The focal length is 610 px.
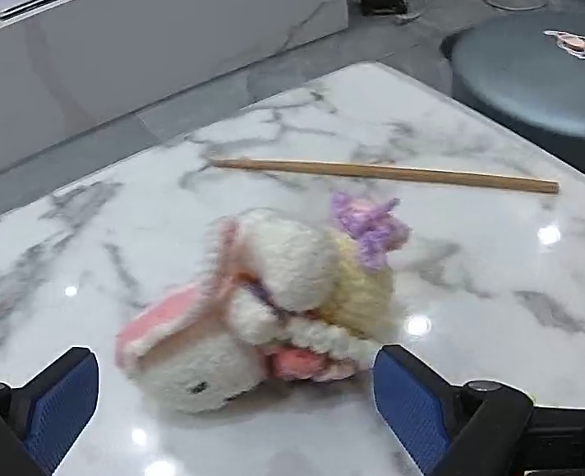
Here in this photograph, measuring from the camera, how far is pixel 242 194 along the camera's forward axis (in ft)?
1.259

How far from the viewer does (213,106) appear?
1.310 meters

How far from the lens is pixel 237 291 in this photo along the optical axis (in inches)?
8.98

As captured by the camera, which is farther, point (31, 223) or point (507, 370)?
point (31, 223)

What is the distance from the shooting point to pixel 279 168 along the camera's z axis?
15.64 inches

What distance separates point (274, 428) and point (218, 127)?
258 mm

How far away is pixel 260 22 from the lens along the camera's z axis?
139.0cm

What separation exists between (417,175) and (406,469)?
7.59 inches

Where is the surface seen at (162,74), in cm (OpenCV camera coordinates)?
(-28.9, -36.6, 132.1)

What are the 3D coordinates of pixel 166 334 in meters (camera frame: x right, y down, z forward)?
(-0.047, 0.037, 0.227)

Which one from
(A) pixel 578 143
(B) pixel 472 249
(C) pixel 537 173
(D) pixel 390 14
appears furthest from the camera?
(D) pixel 390 14

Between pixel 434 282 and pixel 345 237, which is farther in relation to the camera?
pixel 434 282

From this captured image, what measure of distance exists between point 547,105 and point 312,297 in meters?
0.312

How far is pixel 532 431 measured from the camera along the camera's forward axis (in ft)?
0.304

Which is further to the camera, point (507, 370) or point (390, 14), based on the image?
point (390, 14)

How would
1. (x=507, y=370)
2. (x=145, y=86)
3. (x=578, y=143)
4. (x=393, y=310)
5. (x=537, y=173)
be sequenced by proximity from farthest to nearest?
(x=145, y=86)
(x=578, y=143)
(x=537, y=173)
(x=393, y=310)
(x=507, y=370)

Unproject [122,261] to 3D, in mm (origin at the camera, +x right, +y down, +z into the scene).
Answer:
(-99, 14, 350)

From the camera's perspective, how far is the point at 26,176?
1.200 meters

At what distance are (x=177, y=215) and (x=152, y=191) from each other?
3.6cm

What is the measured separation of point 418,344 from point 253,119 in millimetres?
235

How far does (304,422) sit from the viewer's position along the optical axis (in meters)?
0.258

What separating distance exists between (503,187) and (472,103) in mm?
155

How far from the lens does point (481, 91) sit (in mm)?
476
